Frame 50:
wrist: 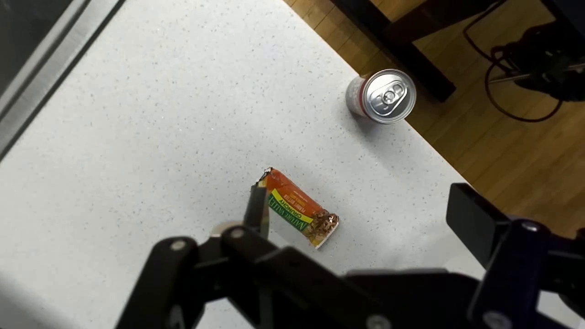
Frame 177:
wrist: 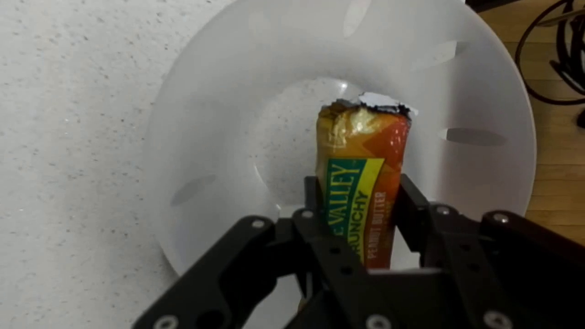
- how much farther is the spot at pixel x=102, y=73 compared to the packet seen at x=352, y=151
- 4.0 inches
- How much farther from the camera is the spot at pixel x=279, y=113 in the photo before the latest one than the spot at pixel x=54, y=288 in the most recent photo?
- 6.5 inches
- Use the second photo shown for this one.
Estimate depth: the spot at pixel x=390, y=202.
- 5.8 inches
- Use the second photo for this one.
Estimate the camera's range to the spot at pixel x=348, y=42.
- 8.6 inches
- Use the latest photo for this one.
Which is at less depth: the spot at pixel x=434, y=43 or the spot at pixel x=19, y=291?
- The spot at pixel x=434, y=43
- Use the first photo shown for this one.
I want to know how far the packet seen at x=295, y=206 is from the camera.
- 17.2 inches
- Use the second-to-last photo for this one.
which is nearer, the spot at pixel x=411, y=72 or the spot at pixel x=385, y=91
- The spot at pixel x=385, y=91
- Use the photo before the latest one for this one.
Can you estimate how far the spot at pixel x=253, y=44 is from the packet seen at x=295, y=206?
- 8.5 inches
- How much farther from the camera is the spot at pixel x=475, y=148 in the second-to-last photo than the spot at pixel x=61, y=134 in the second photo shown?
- 43.3 inches
